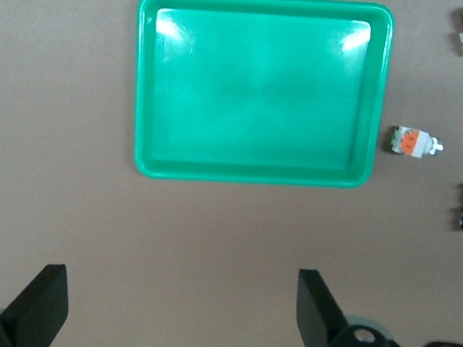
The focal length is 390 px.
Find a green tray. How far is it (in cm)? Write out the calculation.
Location: (260, 89)
Edge pixels: (135, 82), (383, 97)
Span in pixels = √((383 − 135)² + (97 − 82)²) = 248 px
Real span ≈ 33.7 cm
Distance from the camera = focal length × real span / span in pixels = 390 × 33.7 / 248 = 53.0 cm
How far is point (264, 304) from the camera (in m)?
0.64
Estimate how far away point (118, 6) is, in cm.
52.3
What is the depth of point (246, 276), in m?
0.63
